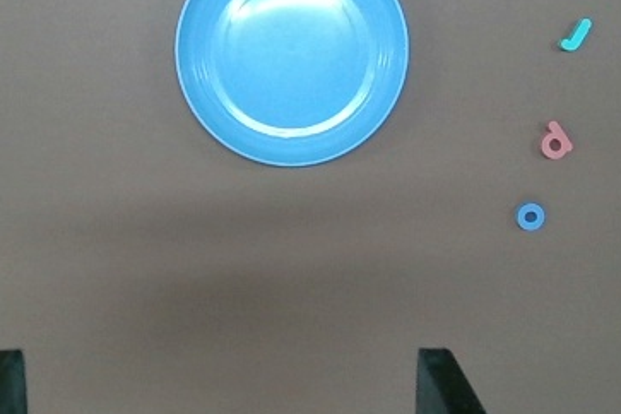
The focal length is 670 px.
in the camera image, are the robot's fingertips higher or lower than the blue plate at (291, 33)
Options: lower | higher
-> lower
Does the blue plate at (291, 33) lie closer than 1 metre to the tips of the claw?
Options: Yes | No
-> Yes
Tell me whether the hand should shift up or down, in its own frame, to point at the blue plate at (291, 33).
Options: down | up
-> up
